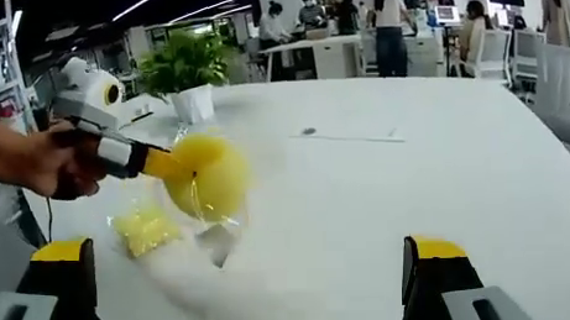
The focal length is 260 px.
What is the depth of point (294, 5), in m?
4.976
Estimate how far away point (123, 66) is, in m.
5.602
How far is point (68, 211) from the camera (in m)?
0.483
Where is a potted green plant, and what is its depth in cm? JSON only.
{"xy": [182, 71], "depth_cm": 82.7}
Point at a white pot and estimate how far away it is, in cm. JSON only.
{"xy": [193, 104], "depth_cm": 89.1}
